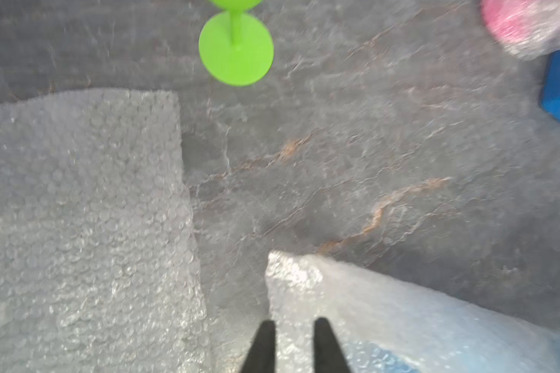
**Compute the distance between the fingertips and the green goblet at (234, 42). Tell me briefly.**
Around 254 mm, I'd say.

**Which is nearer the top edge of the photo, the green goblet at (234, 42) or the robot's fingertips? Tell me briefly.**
The green goblet at (234, 42) is nearer the top of the photo than the robot's fingertips.

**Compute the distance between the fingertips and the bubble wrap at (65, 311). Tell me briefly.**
Around 224 mm, I'd say.

